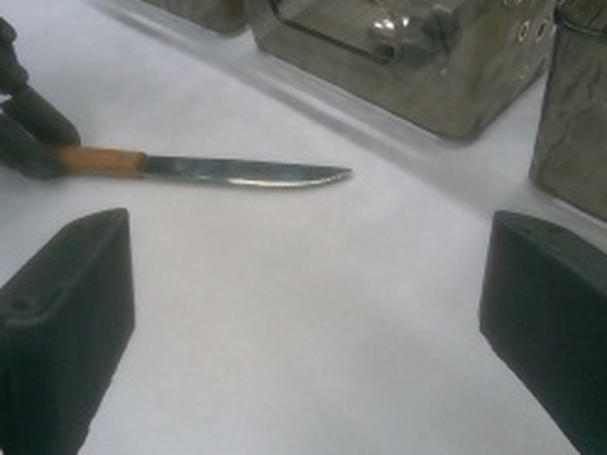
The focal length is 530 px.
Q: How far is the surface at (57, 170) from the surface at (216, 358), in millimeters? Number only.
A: 144
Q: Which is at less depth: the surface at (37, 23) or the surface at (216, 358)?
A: surface at (216, 358)
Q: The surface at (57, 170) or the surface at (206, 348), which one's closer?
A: surface at (206, 348)
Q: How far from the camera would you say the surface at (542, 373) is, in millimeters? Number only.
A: 89
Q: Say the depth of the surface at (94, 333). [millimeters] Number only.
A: 78
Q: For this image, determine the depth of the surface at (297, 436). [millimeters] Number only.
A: 179
